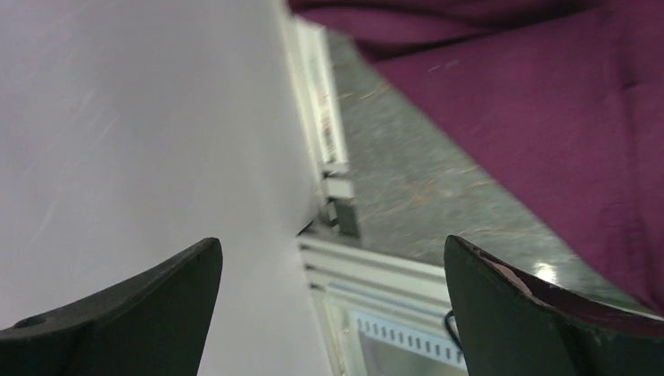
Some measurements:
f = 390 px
farther from camera (the spot at 271,70 vs the spot at 319,6): spot at 271,70
dist the spot at 226,309 to the spot at 502,254 (cm): 26
farther from viewpoint the spot at 520,171 vs the spot at 226,309: spot at 226,309
distance camera to the spot at 79,243 (cm): 27
